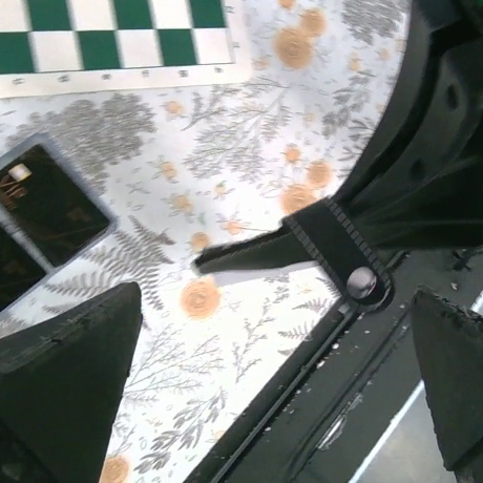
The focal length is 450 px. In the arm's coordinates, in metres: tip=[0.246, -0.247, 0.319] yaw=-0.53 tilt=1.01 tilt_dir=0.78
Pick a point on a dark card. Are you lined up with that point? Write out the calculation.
Dark card: at (55, 212)
Where the gripper would land if lowered straight down: (150, 278)
Gap right in the picture ≈ -0.083 m
Gap up in the picture ≈ 0.055 m
Picture right, in the arm's axes = (cos(yaw), sin(yaw)) = (cos(-0.53), sin(-0.53)) = (0.863, -0.506)
Picture up, in the arm's axes = (-sin(yaw), cos(yaw)) = (0.506, 0.863)
Move = gap right × picture right + gap up × picture up = -0.083 × (0.863, -0.506) + 0.055 × (0.506, 0.863) = (-0.044, 0.089) m
New position = tip + move = (0.246, -0.247) + (-0.044, 0.089) = (0.202, -0.158) m
Length of the move = √((-0.044)² + 0.089²) = 0.099 m
Lined up (within 0.02 m)? 0.099 ≥ 0.02, so no
